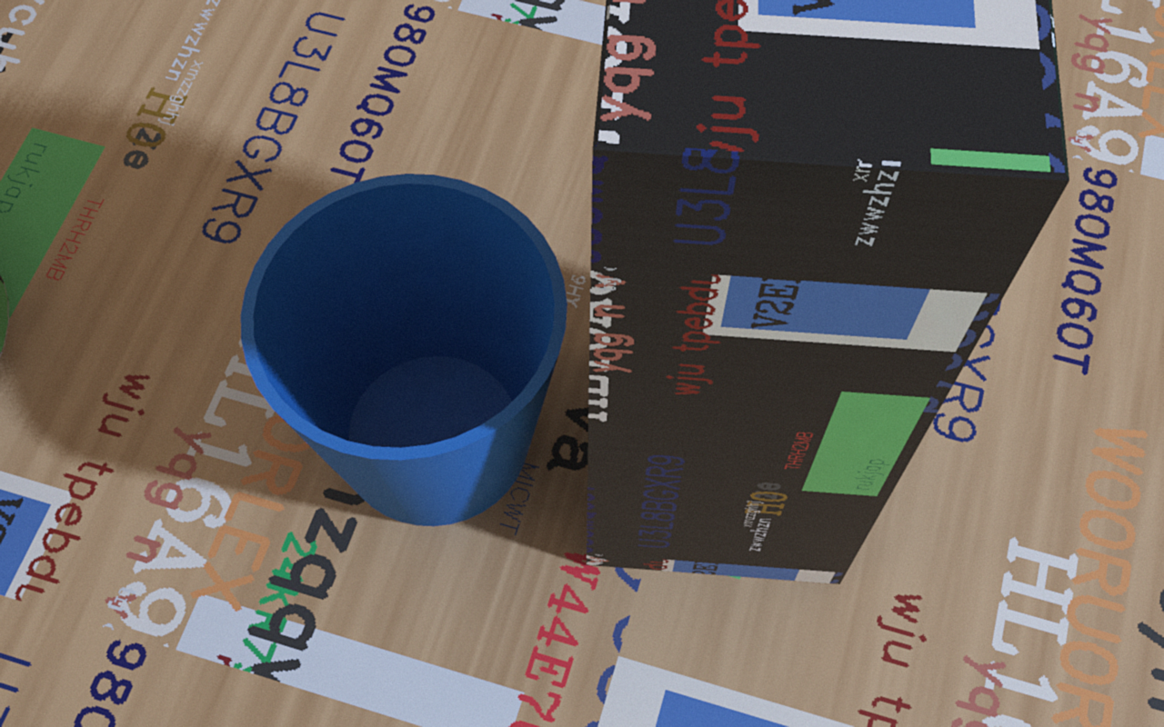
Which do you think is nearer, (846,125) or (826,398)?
(846,125)

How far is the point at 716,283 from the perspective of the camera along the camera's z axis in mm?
232

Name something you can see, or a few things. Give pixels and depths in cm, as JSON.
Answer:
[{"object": "cup", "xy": [409, 340], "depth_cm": 39.1}]

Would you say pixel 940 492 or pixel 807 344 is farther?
pixel 940 492

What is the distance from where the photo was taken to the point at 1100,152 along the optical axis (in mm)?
437

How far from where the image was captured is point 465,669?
1.188 feet

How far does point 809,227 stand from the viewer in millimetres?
214

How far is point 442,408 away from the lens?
0.39 m

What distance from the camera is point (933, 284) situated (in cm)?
22.7

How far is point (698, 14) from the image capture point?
0.21 metres

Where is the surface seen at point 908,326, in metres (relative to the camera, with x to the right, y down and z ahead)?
(0.057, -0.006, 0.240)

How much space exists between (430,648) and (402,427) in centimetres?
6.4

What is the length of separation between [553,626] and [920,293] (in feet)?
0.57

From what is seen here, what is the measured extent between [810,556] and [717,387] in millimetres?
102

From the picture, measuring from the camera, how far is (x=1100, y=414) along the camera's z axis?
0.40 meters

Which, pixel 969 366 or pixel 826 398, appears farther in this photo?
pixel 969 366

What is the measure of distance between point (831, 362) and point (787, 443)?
0.130 ft

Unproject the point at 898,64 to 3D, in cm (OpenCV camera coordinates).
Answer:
(4.8, -4.5, 20.6)
